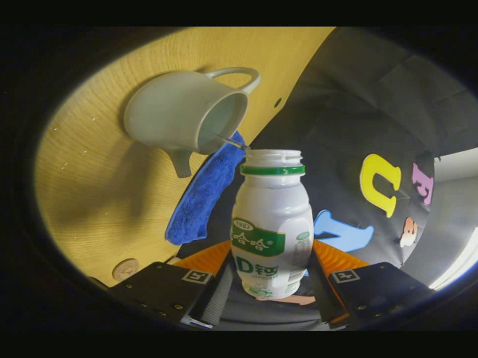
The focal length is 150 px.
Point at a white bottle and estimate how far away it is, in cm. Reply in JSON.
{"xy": [273, 227], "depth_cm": 8.4}
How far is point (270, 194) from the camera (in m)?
0.09
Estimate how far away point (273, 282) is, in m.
0.10
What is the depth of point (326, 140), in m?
0.54
